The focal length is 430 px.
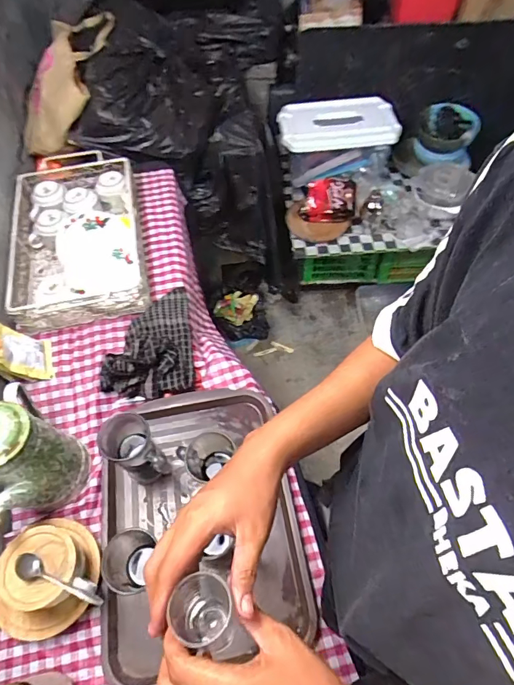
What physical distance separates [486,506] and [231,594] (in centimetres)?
19.2

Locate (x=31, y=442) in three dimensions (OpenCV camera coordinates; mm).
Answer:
(-320, 141, 606)

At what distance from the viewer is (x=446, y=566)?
10.28 inches

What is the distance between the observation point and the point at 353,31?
1536 millimetres

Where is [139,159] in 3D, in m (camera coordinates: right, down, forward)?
(-0.302, -0.471, 1.104)

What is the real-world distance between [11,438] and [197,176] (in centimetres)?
91.0

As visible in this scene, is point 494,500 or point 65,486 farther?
point 65,486

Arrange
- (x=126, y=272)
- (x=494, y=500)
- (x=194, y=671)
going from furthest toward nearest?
(x=126, y=272) > (x=194, y=671) > (x=494, y=500)

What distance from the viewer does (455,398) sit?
26.8 centimetres

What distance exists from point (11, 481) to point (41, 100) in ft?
3.191

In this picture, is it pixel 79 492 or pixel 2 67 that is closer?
pixel 79 492

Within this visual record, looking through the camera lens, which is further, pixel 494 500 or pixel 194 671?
pixel 194 671

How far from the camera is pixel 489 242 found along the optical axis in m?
0.270

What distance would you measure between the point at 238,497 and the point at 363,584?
13.1cm

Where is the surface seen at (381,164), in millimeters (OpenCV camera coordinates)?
(455, -650, 1563)

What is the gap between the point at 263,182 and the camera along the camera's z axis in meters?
1.289

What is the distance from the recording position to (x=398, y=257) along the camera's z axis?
1659mm

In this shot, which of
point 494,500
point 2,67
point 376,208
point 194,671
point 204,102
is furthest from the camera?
point 376,208

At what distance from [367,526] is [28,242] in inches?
36.75

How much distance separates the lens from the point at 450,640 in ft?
0.920

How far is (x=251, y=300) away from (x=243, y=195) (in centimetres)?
42.2

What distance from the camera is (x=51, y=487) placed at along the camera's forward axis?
0.675m

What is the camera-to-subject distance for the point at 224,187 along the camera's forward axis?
1263 millimetres
